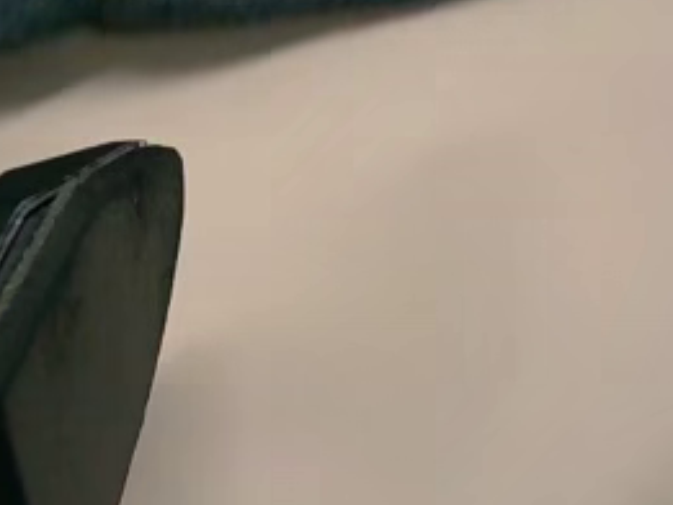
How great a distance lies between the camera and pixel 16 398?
0.206ft

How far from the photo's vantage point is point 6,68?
153mm

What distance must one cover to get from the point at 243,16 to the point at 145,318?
80 millimetres

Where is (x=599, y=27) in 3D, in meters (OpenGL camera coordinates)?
(0.045, 0.039, -0.169)

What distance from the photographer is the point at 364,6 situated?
16.4cm

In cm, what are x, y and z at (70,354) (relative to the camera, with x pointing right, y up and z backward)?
(-1.8, -0.7, -7.1)

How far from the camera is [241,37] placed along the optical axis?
0.526 ft

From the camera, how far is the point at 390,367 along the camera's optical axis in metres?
0.132

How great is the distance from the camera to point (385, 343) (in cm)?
13.4

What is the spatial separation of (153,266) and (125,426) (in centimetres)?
1.6

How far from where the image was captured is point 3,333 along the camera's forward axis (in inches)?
2.55

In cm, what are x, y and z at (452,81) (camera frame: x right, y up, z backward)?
(1.9, 2.8, -16.1)

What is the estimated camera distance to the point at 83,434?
73 millimetres

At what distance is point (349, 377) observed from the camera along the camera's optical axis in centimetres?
13.0
